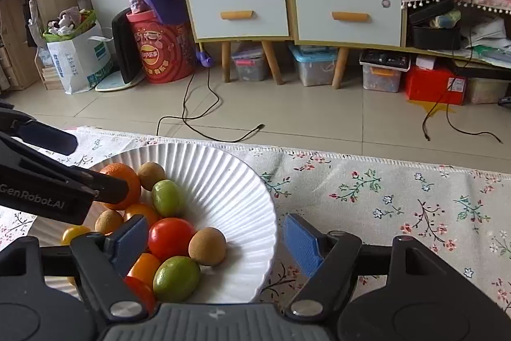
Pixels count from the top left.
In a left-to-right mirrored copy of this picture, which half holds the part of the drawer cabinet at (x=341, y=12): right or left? left
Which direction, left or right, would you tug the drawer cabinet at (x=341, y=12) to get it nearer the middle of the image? left
